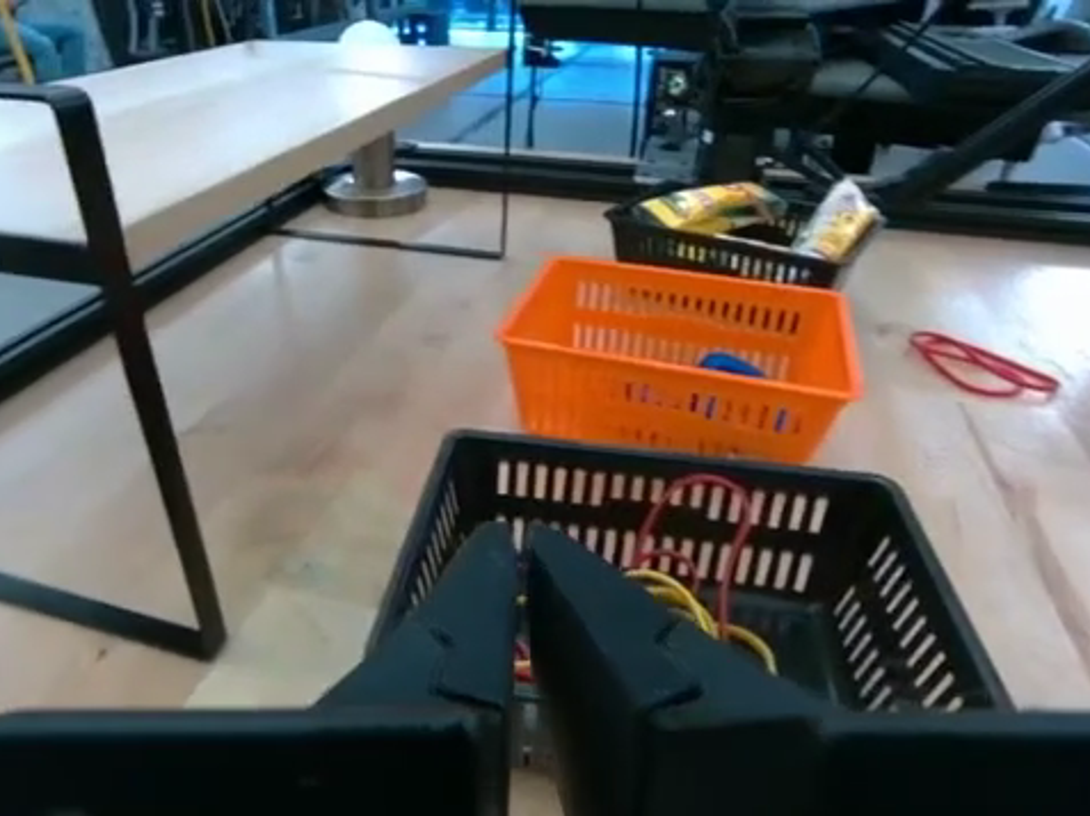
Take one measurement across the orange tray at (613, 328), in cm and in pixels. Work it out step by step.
Real size ≈ 15.1 cm
Edge pixels: (500, 339), (863, 384)
Size in pixels = √((863 - 500)² + (384 - 339)²) = 366 px
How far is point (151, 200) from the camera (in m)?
0.21
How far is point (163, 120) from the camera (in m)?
0.31
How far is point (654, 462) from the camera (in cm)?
26.4
